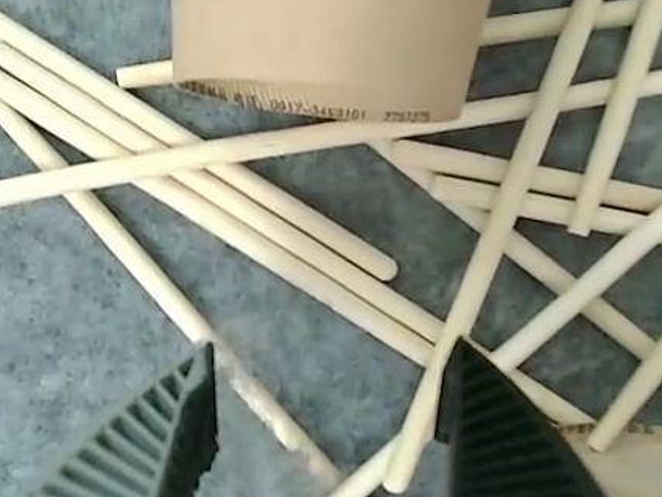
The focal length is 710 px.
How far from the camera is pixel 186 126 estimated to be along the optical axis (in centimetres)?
15.0

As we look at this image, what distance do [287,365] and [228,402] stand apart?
1.6 centimetres

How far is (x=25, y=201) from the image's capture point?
0.470 ft

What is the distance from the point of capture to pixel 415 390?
160 millimetres

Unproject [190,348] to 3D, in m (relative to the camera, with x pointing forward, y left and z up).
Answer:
(0.154, 0.031, -0.022)

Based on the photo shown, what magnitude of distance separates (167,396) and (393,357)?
61mm

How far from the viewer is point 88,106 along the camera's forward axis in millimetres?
144

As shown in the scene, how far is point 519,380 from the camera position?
15.8 centimetres

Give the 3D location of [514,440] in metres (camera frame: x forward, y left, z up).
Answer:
(0.104, -0.026, -0.028)

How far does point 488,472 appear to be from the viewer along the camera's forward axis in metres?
0.10

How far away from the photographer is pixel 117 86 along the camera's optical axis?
0.15m

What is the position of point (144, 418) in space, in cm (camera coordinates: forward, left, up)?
(10.9, 2.9, -2.7)

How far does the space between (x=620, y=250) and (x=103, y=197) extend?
109 millimetres

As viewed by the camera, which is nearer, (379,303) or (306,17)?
(306,17)

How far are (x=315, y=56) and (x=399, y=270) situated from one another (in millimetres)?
68

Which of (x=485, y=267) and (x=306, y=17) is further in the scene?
(x=485, y=267)

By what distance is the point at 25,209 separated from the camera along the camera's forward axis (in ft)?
0.48

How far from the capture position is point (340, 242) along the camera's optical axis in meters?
0.15

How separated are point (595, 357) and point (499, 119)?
58mm

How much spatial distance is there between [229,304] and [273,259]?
0.01 m

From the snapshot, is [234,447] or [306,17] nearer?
[306,17]
